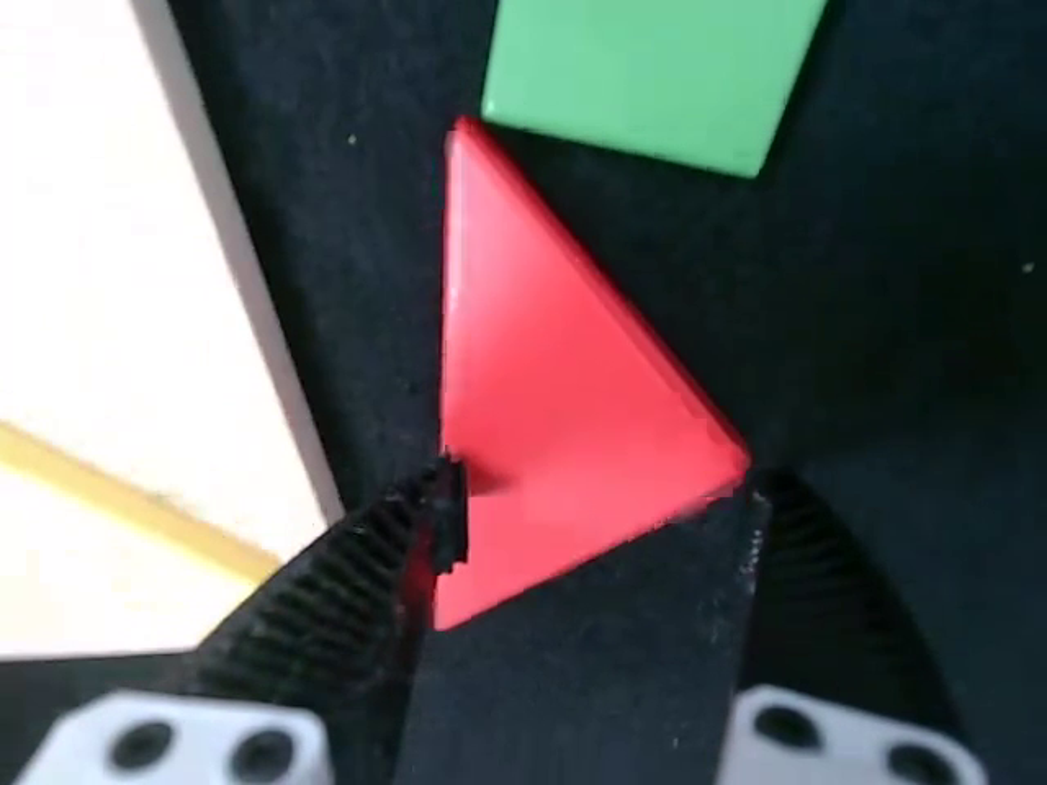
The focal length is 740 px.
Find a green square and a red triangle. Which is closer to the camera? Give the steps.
Green square: at (655, 74), depth ~ 8.8 cm
Red triangle: at (557, 411), depth ~ 11.8 cm
Compare the depths: 8.8 < 11.8
Answer: green square
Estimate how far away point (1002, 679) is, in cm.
15.8
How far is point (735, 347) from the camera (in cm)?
11.7
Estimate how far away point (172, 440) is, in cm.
13.1
